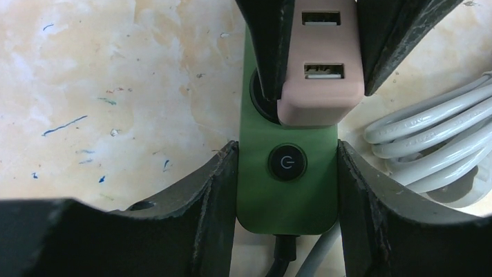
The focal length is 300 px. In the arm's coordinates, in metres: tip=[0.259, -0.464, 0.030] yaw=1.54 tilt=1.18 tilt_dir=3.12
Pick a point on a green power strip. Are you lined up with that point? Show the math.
Green power strip: at (290, 207)
Going straight down, the gripper lands at: (288, 149)
Gap right in the picture ≈ 0.001 m
Gap up in the picture ≈ -0.028 m
Picture right, in the arm's axes = (cos(yaw), sin(yaw)) = (cos(1.54), sin(1.54)) = (0.031, 1.000)
Picture up, in the arm's axes = (-sin(yaw), cos(yaw)) = (-1.000, 0.031)
Move = gap right × picture right + gap up × picture up = 0.001 × (0.031, 1.000) + (-0.028) × (-1.000, 0.031) = (0.028, 0.000) m
Goal = tip + move = (0.259, -0.464) + (0.028, 0.000) = (0.287, -0.464) m
Distance to move = √(0.028² + 0.000²) = 0.028 m
Lined up (within 0.02 m)? 0.028 ≥ 0.02, so no
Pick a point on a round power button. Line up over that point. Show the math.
Round power button: at (288, 163)
Going straight down, the gripper lands at: (288, 149)
Gap right in the picture ≈ 0.000 m
Gap up in the picture ≈ -0.010 m
Picture right, in the arm's axes = (cos(yaw), sin(yaw)) = (cos(1.54), sin(1.54)) = (0.031, 1.000)
Picture up, in the arm's axes = (-sin(yaw), cos(yaw)) = (-1.000, 0.031)
Move = gap right × picture right + gap up × picture up = 0.000 × (0.031, 1.000) + (-0.010) × (-1.000, 0.031) = (0.010, 0.000) m
Goal = tip + move = (0.259, -0.464) + (0.010, 0.000) = (0.269, -0.464) m
Distance to move = √(0.010² + 0.000²) = 0.010 m
Lined up already (within 0.02 m)? 0.010 < 0.02, so yes
